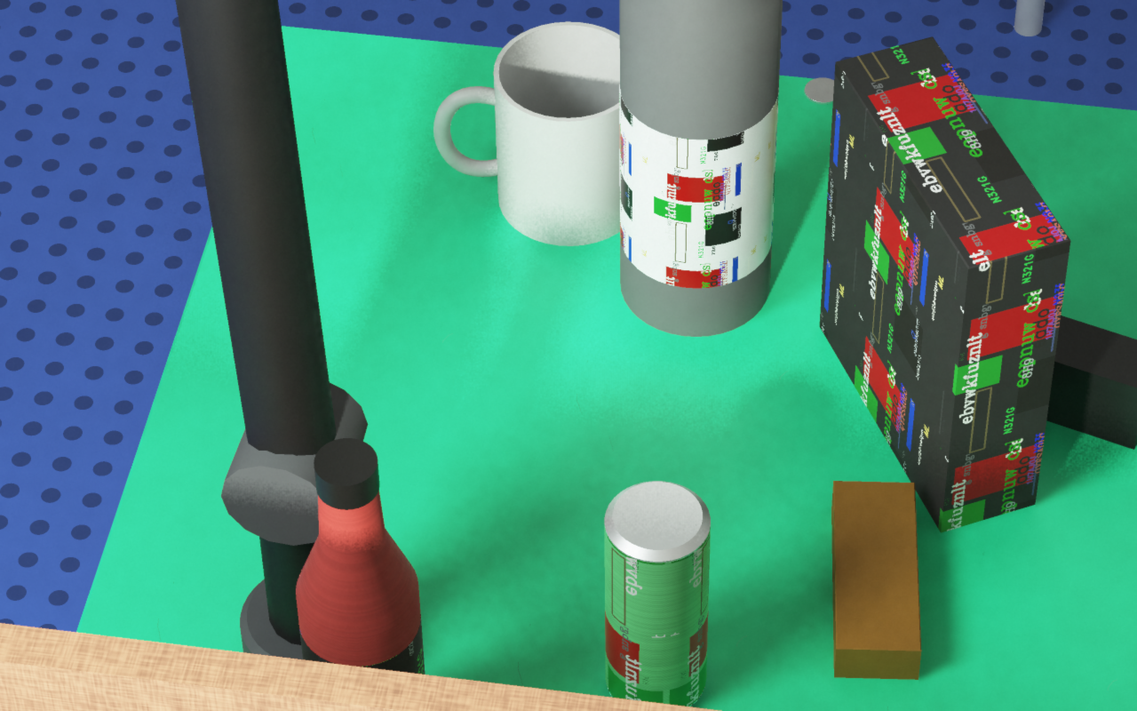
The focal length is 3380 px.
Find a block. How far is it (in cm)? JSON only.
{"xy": [875, 580], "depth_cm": 179.1}
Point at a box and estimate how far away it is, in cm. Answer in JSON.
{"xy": [941, 282], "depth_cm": 174.0}
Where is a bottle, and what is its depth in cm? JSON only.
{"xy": [357, 572], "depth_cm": 160.9}
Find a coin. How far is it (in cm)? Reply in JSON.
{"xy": [820, 91], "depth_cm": 209.1}
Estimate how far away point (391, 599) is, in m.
1.62
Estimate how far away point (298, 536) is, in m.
1.67
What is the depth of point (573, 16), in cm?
347.1
